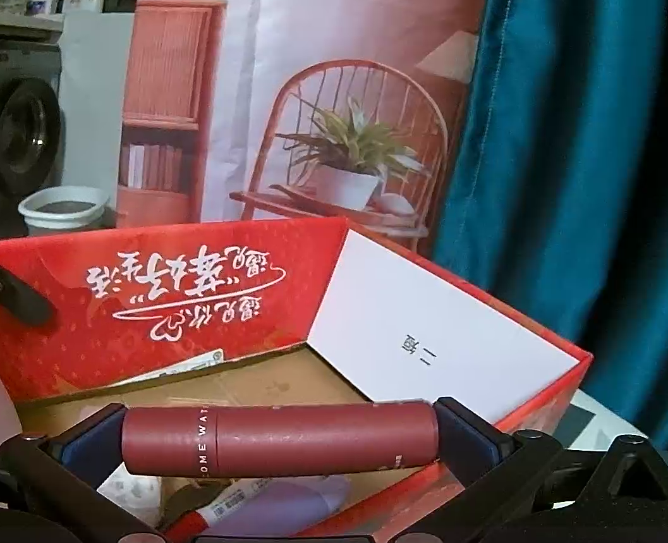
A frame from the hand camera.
which is nearer, the maroon tube at pixel column 278, row 439 or the red box at pixel column 189, row 291 Answer: The maroon tube is closest.
which is deeper the spot at column 405, row 198 or the spot at column 21, row 152 Answer: The spot at column 21, row 152 is the farther one.
Is the spot at column 348, row 275 farther from the camera than the spot at column 260, row 188? Answer: No.
Is the spot at column 275, row 348 nearer to the camera than the spot at column 120, row 74, or the other way round? Answer: The spot at column 275, row 348.
